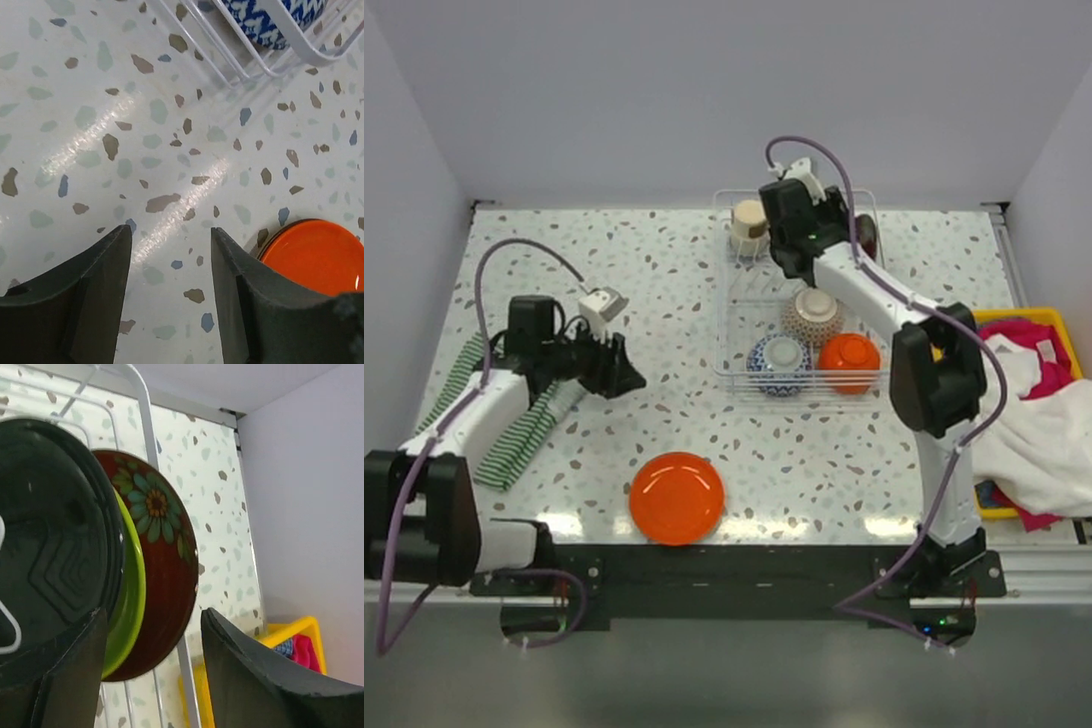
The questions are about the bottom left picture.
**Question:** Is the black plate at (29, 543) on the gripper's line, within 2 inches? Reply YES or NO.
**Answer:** NO

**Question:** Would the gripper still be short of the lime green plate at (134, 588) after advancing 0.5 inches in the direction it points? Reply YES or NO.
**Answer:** YES

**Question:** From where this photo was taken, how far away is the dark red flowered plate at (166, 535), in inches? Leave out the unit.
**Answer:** 7.9

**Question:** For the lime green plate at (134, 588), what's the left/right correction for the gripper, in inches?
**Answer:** left: 0.4

